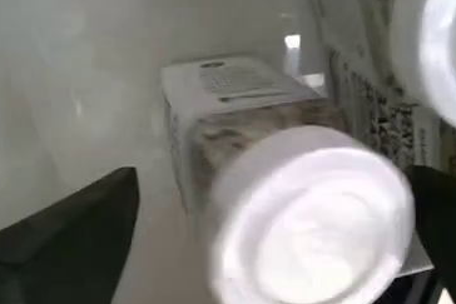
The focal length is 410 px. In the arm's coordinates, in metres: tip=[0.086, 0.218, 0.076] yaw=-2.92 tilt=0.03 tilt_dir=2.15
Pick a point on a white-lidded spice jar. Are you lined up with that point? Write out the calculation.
White-lidded spice jar: at (313, 225)
Going straight down, the gripper lands at: (276, 183)
Offset right in the image ≈ 0.003 m
Offset up in the image ≈ 0.009 m (measured parallel to the ground, though from here the point appears below the landing spot)
Image right, in the arm's axes = (cos(yaw), sin(yaw)) = (cos(-2.92), sin(-2.92)) = (-0.976, -0.220)
Image up, in the arm's axes = (-sin(yaw), cos(yaw)) = (0.220, -0.976)
Move = offset right × image right + offset up × image up = 0.003 × (-0.976, -0.220) + 0.009 × (0.220, -0.976) = (-0.001, -0.009) m
New position = tip + move = (0.086, 0.218) + (-0.001, -0.009) = (0.085, 0.209) m
Distance to move = √((-0.001)² + (-0.009)²) = 0.009 m
Lined up (within 0.02 m)? 0.009 < 0.02, so yes
